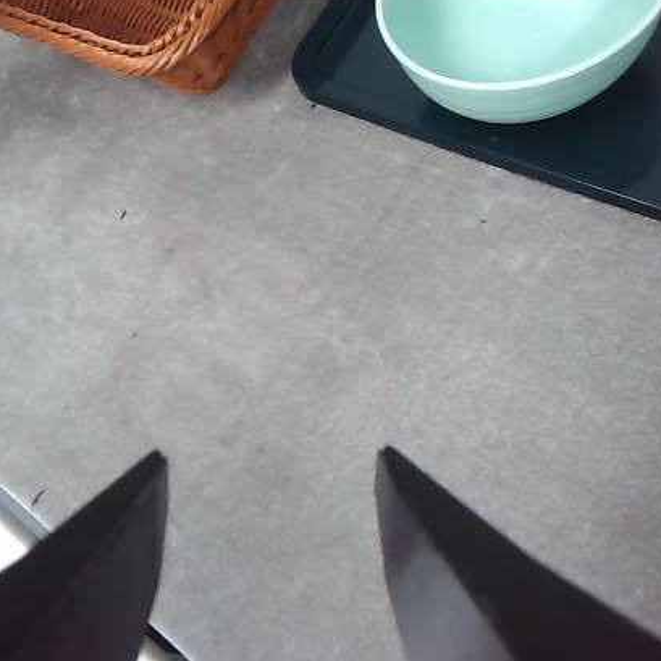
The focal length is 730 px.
how far left or right do the fingers have to go to be in line with the smooth teal bowl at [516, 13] -> right by 12.2 centimeters
Gripper-frame vertical error to the smooth teal bowl? -> up by 7.2 centimeters
